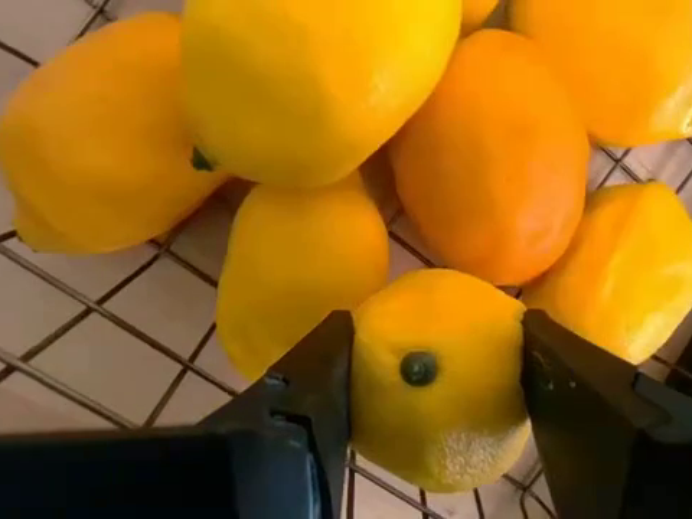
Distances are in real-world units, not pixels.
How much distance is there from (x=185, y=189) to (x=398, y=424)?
0.083 m

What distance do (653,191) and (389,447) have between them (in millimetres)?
128

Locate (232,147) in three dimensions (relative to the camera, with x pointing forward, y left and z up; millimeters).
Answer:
(106, 25, 25)

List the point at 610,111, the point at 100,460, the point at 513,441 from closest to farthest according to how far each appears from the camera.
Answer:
the point at 100,460, the point at 513,441, the point at 610,111

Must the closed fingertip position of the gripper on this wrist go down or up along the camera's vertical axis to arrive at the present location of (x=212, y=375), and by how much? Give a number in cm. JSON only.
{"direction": "down", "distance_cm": 2.4}

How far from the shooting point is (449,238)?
135mm

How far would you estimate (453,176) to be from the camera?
12.9 centimetres

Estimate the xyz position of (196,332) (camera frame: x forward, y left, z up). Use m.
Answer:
(0.173, 0.053, -0.026)

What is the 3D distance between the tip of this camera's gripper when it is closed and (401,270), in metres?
0.069

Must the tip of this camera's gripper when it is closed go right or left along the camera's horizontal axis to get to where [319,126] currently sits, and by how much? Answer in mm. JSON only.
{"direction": "left", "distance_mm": 26}

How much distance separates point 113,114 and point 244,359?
71mm

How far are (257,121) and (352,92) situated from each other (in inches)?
0.83

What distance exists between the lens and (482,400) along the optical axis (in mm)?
87

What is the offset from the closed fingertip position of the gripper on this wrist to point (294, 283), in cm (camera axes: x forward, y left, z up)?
(1.9, 3.4, 1.2)

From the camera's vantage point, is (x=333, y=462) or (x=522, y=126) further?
(x=522, y=126)

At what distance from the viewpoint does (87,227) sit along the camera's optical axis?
128 millimetres

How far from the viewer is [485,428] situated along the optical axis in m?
0.088

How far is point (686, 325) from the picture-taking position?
0.192 metres

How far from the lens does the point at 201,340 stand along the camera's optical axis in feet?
0.570

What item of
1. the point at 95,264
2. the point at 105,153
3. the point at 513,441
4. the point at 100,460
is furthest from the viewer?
the point at 95,264

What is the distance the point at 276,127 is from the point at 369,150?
0.021m

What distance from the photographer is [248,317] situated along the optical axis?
132mm

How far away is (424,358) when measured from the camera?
87 millimetres

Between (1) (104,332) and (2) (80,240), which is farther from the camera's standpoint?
(1) (104,332)

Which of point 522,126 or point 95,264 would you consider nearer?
point 522,126

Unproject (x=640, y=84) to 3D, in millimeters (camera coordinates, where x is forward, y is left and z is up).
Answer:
(137, -91, 54)
